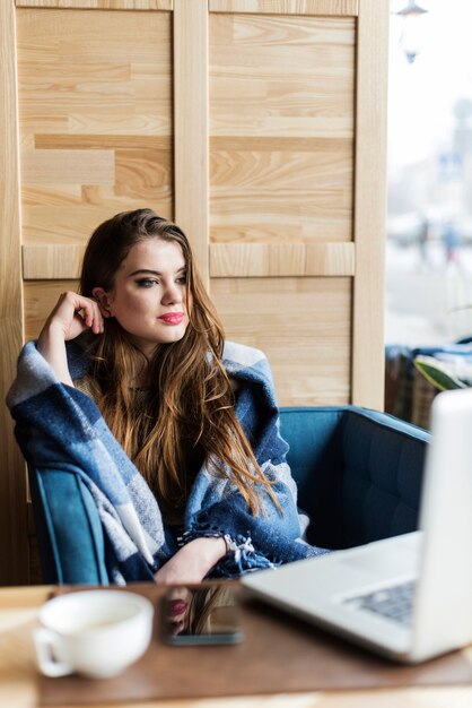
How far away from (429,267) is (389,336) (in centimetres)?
54

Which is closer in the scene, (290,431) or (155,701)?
(155,701)

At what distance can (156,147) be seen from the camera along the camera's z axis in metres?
2.28

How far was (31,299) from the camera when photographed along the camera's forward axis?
2.25 metres

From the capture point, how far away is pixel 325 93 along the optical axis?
234 cm

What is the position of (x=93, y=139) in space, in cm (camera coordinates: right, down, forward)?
(-35, -53, 225)

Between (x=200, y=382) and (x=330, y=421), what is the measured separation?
1.38 feet

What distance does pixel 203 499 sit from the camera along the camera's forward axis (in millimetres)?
1915

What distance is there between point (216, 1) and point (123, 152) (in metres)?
0.43

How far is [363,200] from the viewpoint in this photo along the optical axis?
238cm

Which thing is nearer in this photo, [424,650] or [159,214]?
[424,650]

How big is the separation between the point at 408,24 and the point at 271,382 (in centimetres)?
176

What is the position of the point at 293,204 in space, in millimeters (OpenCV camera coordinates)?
(147, -385, 2357)

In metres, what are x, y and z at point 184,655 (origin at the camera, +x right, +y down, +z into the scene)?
(-0.05, 0.31, 0.94)

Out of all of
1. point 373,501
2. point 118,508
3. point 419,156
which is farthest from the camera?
point 419,156

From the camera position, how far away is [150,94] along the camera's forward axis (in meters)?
2.26

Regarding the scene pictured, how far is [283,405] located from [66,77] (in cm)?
99

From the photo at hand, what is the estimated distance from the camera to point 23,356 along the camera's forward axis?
1.85m

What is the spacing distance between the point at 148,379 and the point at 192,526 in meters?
0.38

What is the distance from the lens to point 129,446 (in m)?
1.96

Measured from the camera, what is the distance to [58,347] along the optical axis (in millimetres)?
1921

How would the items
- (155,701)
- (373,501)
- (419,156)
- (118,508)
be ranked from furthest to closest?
(419,156) → (373,501) → (118,508) → (155,701)

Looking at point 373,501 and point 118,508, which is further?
point 373,501
